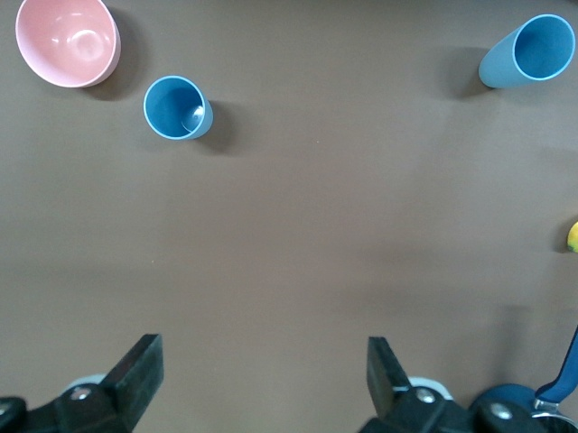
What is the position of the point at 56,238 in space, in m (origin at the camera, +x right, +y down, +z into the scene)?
(-0.391, 0.035, 0.577)

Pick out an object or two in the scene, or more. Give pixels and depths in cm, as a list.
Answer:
- empty cup [178,107]: 52.6 cm
- pink bowl [68,41]: 51.0 cm

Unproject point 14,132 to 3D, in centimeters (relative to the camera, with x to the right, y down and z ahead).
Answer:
(-43.8, -13.6, 54.8)

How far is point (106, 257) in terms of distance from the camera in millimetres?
583

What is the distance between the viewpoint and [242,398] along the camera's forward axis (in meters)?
0.627

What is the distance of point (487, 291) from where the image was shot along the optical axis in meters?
0.596

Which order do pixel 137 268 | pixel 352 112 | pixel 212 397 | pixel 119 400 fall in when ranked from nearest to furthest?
pixel 119 400 → pixel 352 112 → pixel 137 268 → pixel 212 397

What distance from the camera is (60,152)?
0.553 metres

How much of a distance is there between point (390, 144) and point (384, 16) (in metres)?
0.191

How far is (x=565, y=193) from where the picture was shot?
56.8 cm

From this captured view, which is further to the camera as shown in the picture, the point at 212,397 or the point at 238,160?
the point at 212,397

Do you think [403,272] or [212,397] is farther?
[212,397]

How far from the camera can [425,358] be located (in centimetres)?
61.6

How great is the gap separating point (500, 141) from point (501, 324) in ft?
1.034

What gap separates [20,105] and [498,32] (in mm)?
747

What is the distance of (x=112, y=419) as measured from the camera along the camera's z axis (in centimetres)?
8.9

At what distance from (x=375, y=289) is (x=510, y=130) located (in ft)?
1.100

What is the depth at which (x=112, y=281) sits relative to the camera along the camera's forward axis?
0.590 m
